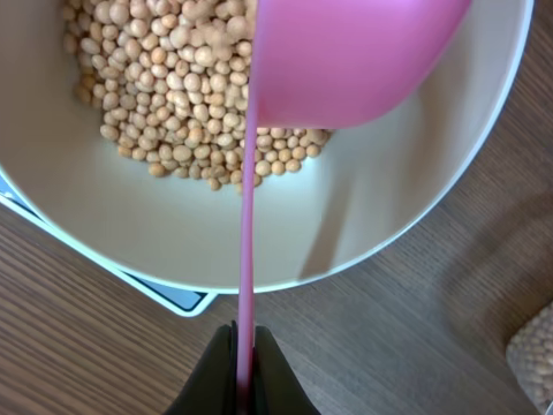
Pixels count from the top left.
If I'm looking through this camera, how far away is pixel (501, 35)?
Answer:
Roughly 4.4 inches
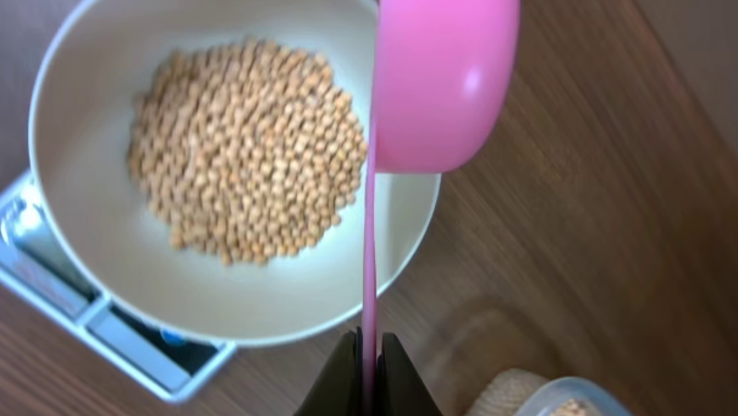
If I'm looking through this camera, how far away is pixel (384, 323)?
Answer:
Roughly 11.8 inches
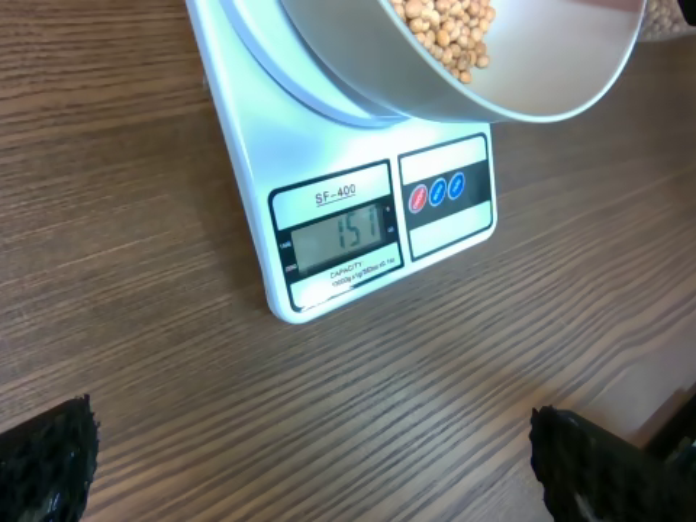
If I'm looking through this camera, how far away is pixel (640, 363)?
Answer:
Roughly 16.6 inches
